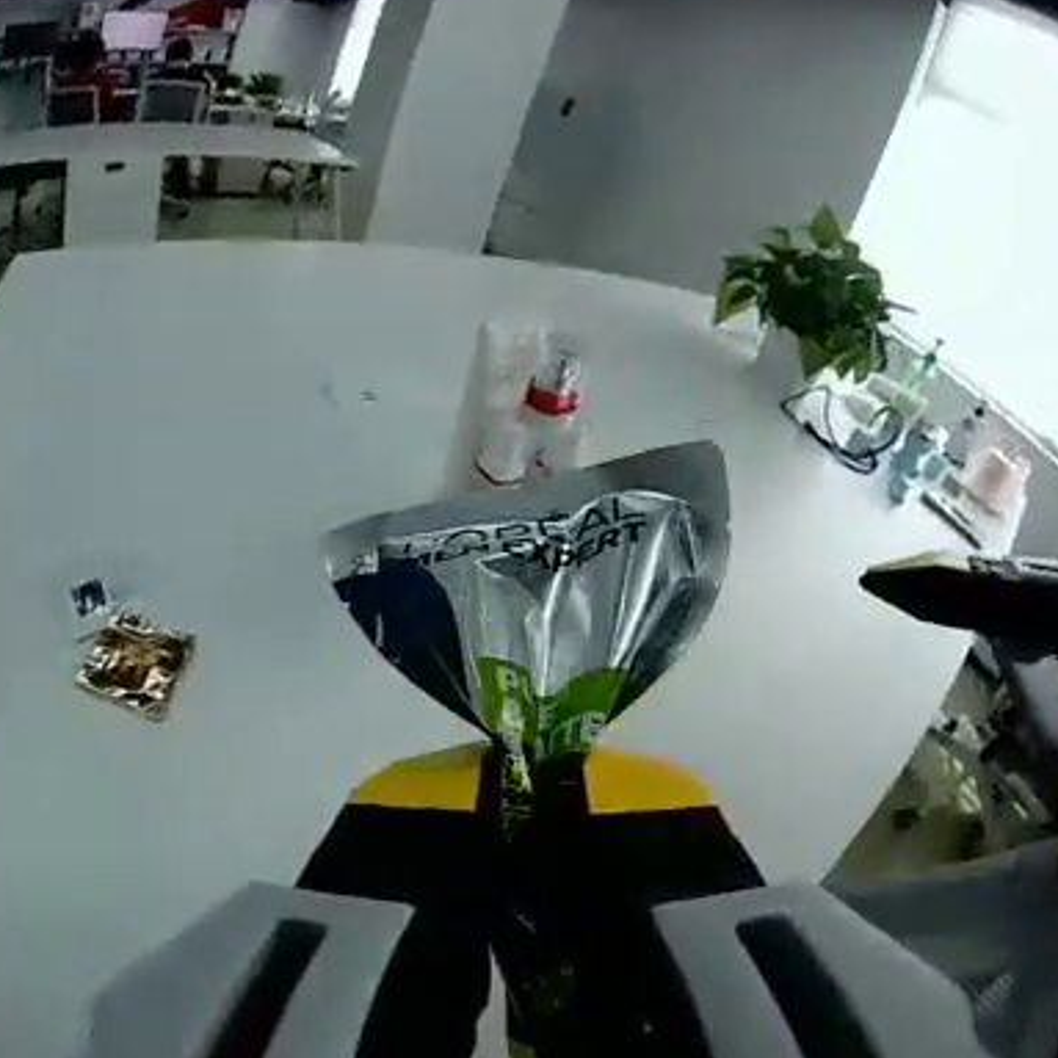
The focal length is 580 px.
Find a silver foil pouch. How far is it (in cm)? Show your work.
Location: (537, 603)
Endpoints: (388, 660), (719, 583)
Apparent size = √((719 − 388)² + (660 − 583)²) = 340 px
Actual size ≈ 7.4 cm
Depth = focal length × actual size / apparent size = 580 × 7.4 / 340 = 12.6 cm
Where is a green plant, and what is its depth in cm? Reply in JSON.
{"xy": [808, 280], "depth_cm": 93.8}
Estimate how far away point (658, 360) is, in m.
0.99
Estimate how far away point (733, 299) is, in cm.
112.0
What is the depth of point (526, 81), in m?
2.40
